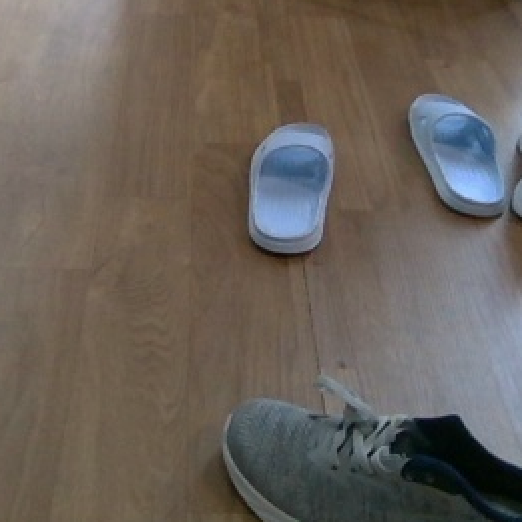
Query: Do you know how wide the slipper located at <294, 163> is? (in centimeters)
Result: Roughly 9.0 centimeters.
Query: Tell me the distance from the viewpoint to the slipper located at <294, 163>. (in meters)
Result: Roughly 0.958 meters from the viewpoint.
